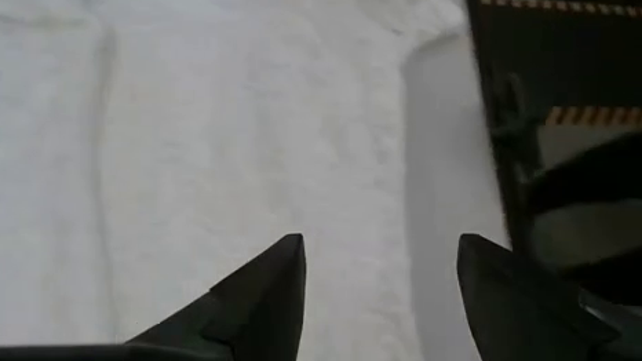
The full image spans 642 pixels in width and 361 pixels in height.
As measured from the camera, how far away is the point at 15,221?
1.037ft

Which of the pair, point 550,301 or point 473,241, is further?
point 473,241

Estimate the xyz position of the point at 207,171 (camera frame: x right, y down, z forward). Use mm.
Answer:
(-86, -7, 345)

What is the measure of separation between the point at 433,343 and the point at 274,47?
0.923ft

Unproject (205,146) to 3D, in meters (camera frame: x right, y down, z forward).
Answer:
(-0.089, -0.026, 0.352)

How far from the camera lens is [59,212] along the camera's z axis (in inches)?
12.71

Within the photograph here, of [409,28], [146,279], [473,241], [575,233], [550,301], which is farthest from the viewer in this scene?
[575,233]

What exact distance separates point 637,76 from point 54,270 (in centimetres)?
175.2

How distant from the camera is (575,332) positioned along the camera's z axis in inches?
2.36

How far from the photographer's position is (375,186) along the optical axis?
1.211ft

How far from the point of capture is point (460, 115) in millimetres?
415

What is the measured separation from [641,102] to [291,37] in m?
1.490

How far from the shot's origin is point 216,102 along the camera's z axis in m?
0.369

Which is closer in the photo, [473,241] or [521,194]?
[473,241]

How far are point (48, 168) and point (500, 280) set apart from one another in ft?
1.117

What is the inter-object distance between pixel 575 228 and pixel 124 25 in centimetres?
127.5

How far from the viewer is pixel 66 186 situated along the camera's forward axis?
1.075 ft

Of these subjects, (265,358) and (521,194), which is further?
(521,194)

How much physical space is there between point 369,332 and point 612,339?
0.942ft

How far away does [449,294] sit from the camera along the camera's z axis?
1.154 ft

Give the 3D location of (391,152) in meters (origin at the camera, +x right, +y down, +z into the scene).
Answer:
(0.061, -0.024, 0.383)

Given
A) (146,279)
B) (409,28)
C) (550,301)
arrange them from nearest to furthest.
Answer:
1. (550,301)
2. (146,279)
3. (409,28)

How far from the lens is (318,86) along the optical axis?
1.291 ft
